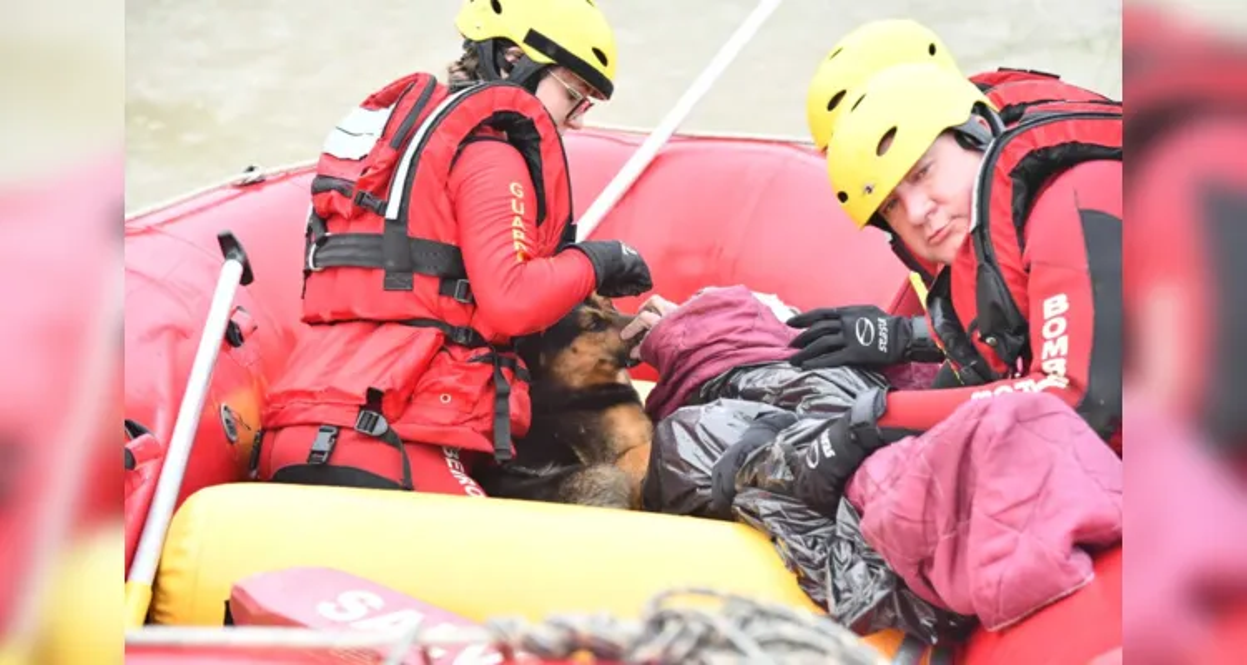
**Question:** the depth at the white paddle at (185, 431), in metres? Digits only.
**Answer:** 3.40

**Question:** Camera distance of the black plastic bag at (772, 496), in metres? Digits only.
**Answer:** 3.12

